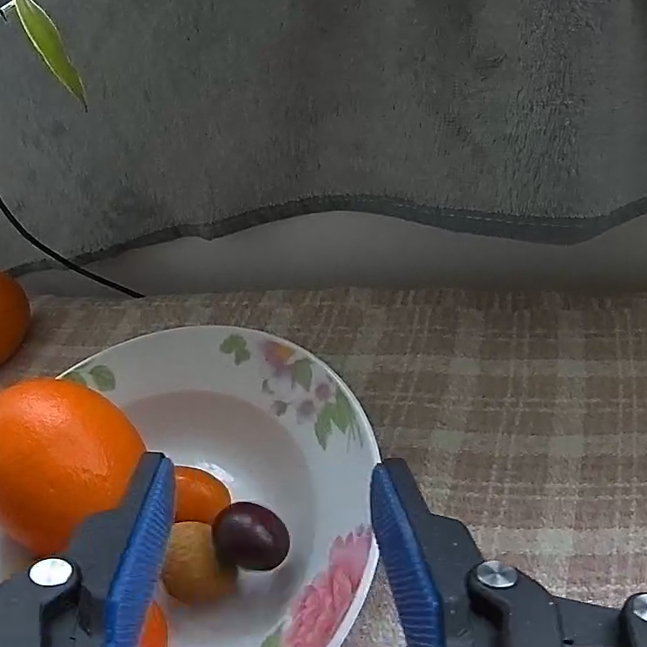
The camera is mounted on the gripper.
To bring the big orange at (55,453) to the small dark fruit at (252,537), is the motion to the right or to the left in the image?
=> right
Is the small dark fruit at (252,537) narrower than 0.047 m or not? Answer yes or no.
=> yes
